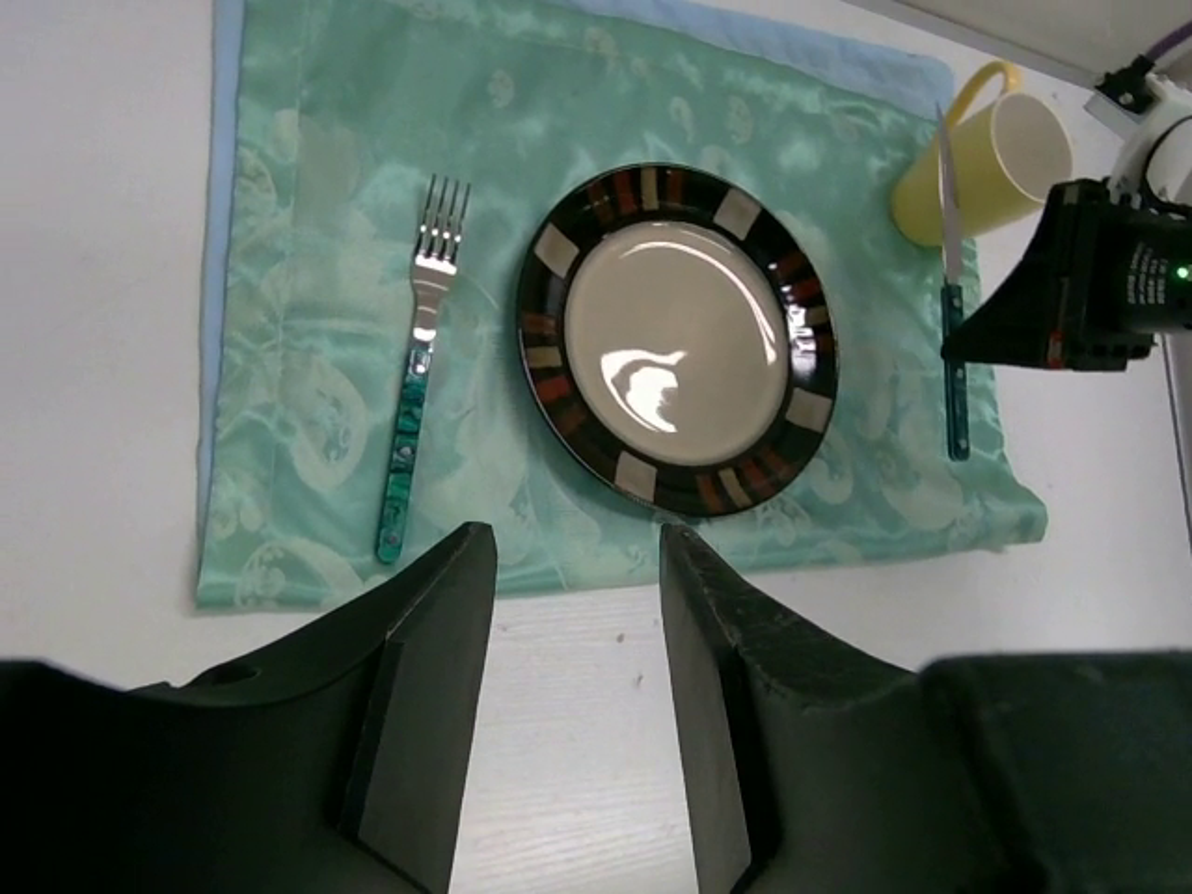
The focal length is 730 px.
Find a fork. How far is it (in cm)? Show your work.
Location: (440, 231)
Edges: (377, 556), (450, 179)
Size in the image = √((450 - 377)² + (556 - 179)²) = 384 px
Real size ≈ 21.8 cm
Distance = focal length × real size / size in the image = 730 × 21.8 / 384 = 41.4 cm
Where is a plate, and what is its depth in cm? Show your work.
Location: (677, 336)
Edges: (552, 214), (805, 466)
Size in the image = √((805 - 552)² + (466 - 214)²) = 357 px
Real size ≈ 22.1 cm
Distance = focal length × real size / size in the image = 730 × 22.1 / 357 = 45.2 cm
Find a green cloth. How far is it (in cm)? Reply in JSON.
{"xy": [518, 97], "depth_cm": 44.4}
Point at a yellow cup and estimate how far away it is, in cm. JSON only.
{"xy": [1012, 149], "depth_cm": 50.7}
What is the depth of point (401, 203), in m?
0.409
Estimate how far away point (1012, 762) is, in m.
0.031
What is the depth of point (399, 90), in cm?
41.8
